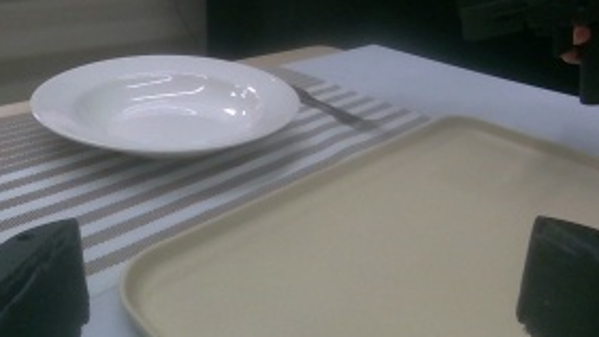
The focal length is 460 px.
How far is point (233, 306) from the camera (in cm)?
22.8
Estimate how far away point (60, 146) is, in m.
0.36
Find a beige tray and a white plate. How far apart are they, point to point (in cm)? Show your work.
Beige tray: at (325, 308), depth ≈ 23.0 cm
White plate: at (152, 105), depth ≈ 42.6 cm
Difference across the image ≈ 19.3 cm
Depth difference = 42.6 − 23.0 = 19.6 cm
Total distance = √(difference across the image² + depth difference²) = √(19.3² + 19.6²) = 27.5 cm
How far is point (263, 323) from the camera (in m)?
0.22
